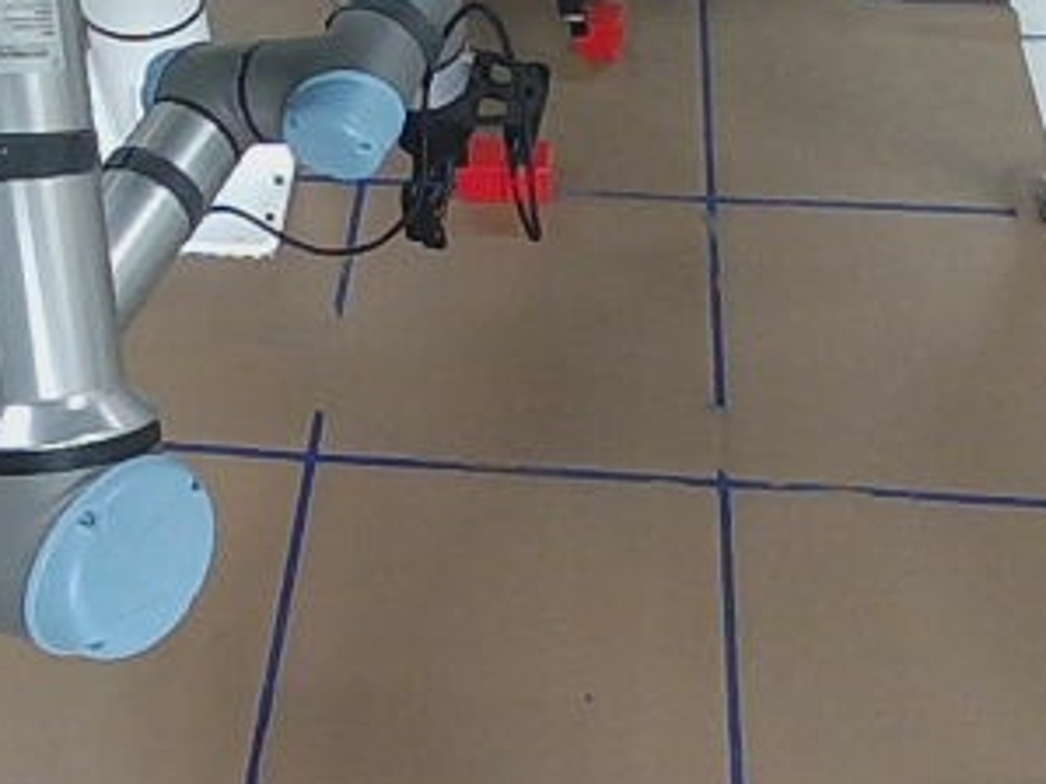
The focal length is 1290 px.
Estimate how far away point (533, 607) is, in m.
1.157
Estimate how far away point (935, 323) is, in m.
1.352
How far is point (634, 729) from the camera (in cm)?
108.9
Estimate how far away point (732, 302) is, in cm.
137.4
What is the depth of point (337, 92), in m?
0.875
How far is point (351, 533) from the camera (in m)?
1.203
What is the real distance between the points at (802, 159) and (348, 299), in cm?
55.9
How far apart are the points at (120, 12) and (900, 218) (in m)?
0.858
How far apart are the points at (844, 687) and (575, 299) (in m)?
0.506
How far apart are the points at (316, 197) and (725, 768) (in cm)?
78.8
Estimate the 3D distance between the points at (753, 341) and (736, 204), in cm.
20.8
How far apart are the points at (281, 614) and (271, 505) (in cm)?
11.9
